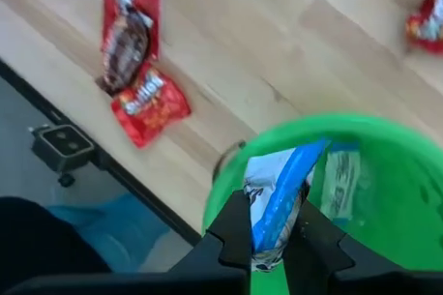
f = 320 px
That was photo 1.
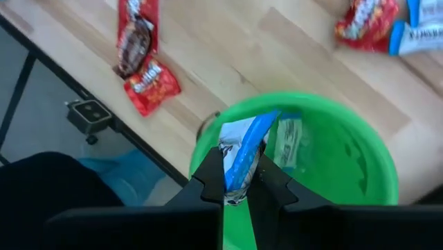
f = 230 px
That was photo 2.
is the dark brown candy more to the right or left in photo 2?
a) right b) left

b

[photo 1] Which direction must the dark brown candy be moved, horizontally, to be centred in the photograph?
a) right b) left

a

